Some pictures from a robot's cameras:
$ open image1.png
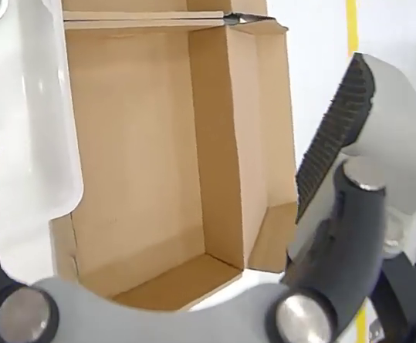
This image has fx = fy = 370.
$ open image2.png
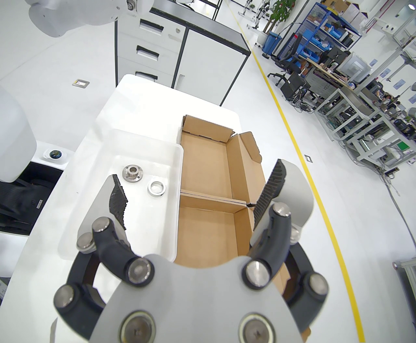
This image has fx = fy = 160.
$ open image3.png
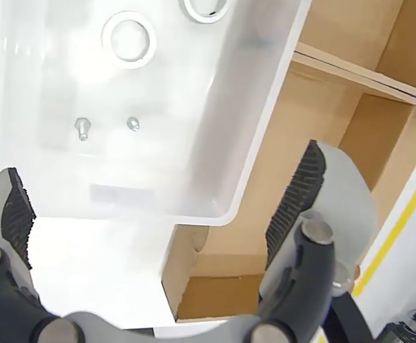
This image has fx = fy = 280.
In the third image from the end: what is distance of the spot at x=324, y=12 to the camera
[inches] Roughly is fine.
70 in.
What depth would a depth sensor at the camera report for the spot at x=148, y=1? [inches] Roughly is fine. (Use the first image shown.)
Close to 17 in.
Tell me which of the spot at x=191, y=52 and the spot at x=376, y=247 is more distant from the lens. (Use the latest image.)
It would be the spot at x=376, y=247.
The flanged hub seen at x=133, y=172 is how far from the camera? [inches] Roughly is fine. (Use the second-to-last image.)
Close to 18 in.
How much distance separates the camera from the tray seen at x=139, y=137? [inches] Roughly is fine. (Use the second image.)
The camera is 17 in from the tray seen at x=139, y=137.
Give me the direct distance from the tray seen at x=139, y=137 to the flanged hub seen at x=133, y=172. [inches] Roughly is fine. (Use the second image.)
Estimated: 4 in.
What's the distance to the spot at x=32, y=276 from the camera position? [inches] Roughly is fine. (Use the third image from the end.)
The spot at x=32, y=276 sits about 16 in away.
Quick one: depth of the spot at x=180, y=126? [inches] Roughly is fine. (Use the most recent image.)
The spot at x=180, y=126 sits about 12 in away.
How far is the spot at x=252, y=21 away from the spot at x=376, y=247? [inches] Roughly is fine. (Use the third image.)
Estimated: 82 in.
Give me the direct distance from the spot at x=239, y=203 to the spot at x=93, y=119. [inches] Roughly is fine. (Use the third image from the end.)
~8 in
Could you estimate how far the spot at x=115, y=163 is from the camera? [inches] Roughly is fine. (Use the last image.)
Maybe 12 in.
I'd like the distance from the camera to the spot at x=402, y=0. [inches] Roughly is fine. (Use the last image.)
Somewhere near 14 in.
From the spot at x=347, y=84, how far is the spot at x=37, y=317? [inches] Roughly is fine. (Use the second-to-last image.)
My estimate is 202 in.
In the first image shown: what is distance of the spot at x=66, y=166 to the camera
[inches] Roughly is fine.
It's roughly 13 in from the lens.
